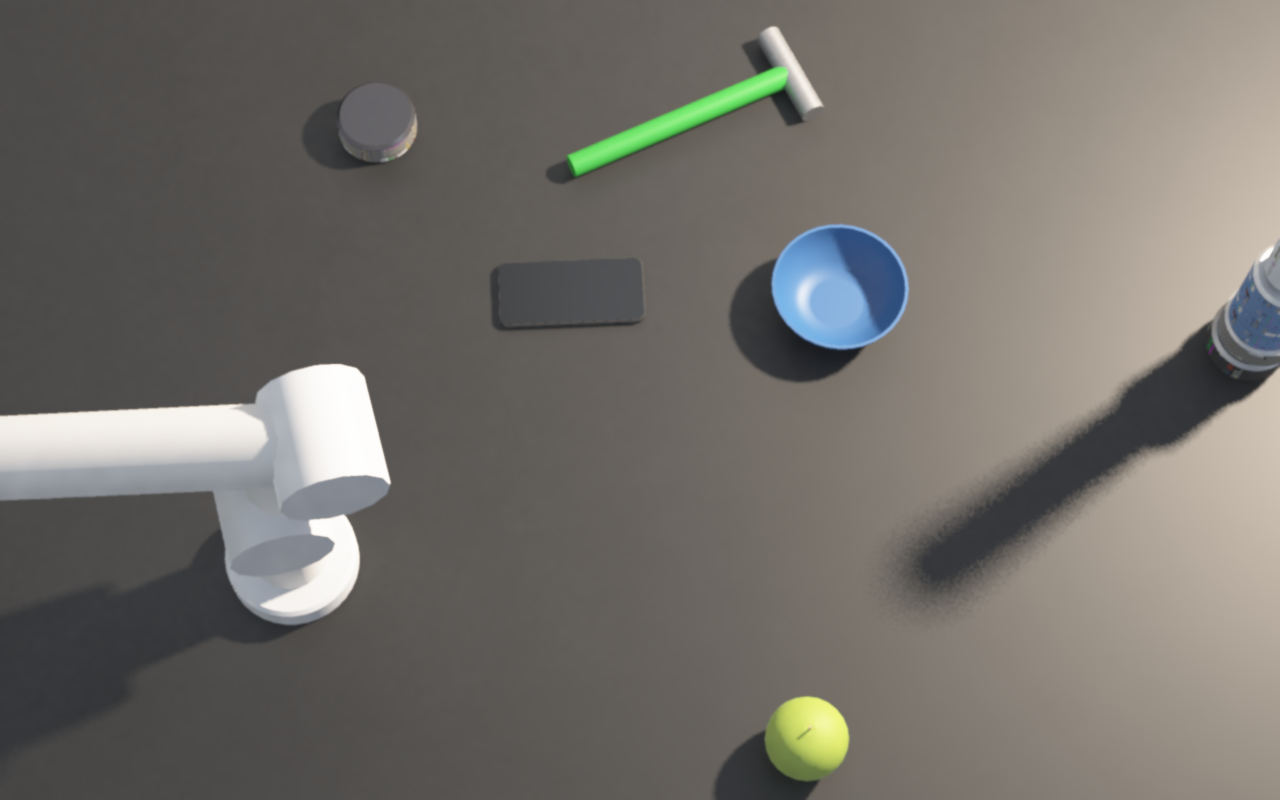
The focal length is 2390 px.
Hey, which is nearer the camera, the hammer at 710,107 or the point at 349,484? It looks like the point at 349,484 is nearer.
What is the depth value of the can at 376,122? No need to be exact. 2.6 m, roughly.
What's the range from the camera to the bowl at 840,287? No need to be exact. Close to 2.5 m.
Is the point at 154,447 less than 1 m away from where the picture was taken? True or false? False
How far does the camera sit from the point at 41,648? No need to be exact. I'd estimate 2.4 m.
